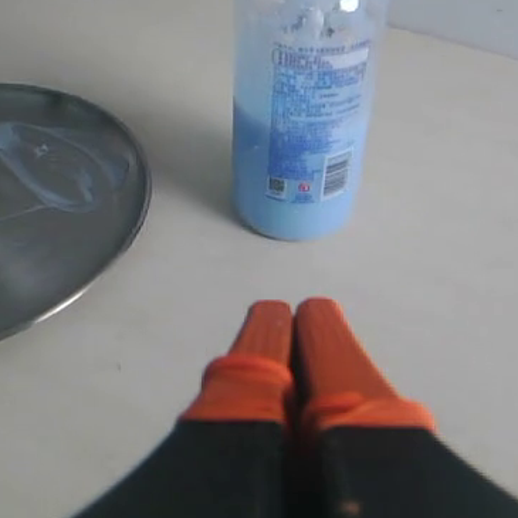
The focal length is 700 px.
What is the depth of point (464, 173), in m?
0.54
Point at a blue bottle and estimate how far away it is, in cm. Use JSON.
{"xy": [307, 131], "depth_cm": 40.4}
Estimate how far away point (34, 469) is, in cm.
34.1
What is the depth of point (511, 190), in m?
0.52
